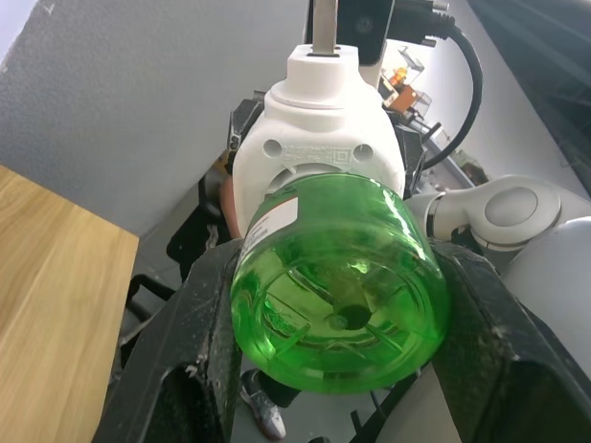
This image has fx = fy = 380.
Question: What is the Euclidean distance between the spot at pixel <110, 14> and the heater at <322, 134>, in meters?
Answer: The distance separating the spot at pixel <110, 14> and the heater at <322, 134> is roughly 0.667 m.

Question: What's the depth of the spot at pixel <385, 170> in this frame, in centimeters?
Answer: Measured from the camera, the spot at pixel <385, 170> is 10.9 cm away.

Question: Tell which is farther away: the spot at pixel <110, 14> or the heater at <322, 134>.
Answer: Of the spot at pixel <110, 14> and the heater at <322, 134>, the more distant from the viewpoint is the spot at pixel <110, 14>.

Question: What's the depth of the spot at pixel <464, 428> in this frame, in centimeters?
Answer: Looking through the camera, the spot at pixel <464, 428> is about 7.1 cm away.

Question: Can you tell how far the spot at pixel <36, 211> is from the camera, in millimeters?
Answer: The distance from the camera to the spot at pixel <36, 211> is 478 mm.

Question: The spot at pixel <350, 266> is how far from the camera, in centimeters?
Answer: In camera coordinates, the spot at pixel <350, 266> has a depth of 7.3 cm.

